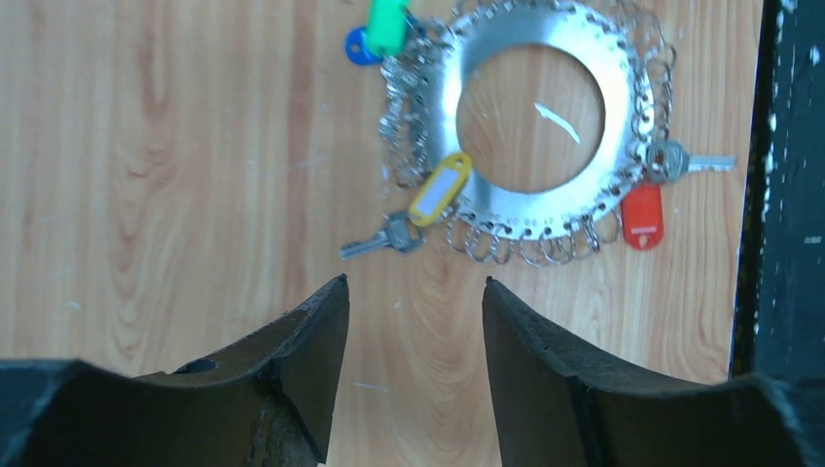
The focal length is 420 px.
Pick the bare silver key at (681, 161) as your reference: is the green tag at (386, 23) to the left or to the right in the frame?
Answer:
Left
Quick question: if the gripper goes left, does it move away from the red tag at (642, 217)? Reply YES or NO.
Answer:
YES
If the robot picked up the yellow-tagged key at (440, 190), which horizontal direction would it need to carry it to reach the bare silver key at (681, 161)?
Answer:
Right
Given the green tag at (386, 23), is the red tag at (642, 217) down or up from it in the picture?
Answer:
Down
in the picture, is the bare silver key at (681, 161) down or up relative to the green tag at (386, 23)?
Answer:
Down
